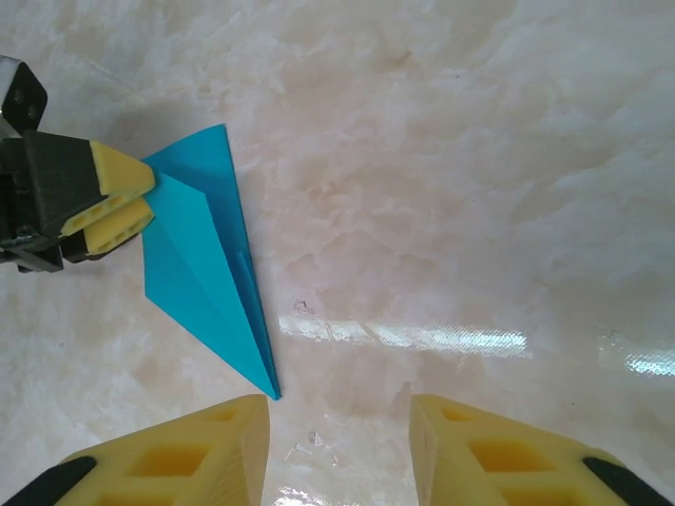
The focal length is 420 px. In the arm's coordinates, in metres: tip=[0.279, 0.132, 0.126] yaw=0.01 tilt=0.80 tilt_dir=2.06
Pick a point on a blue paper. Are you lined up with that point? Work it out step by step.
Blue paper: at (200, 276)
Where the gripper would land if lowered vertically: (445, 384)
Offset right in the picture: about -0.150 m
Offset up in the picture: about 0.064 m
Picture right, in the arm's axes = (cos(yaw), sin(yaw)) = (cos(0.01), sin(0.01)) = (1.000, 0.010)
Picture up, in the arm's axes = (-sin(yaw), cos(yaw)) = (-0.010, 1.000)
Move = offset right * picture right + offset up * picture up = -0.150 * (1.000, 0.010) + 0.064 * (-0.010, 1.000) = (-0.151, 0.062) m
New position = tip + move = (0.279, 0.132) + (-0.151, 0.062) = (0.128, 0.194) m
Length of the move = sqrt((-0.151)^2 + 0.062^2) = 0.163 m
Lined up (within 0.02 m)? 0.163 >= 0.02, so no
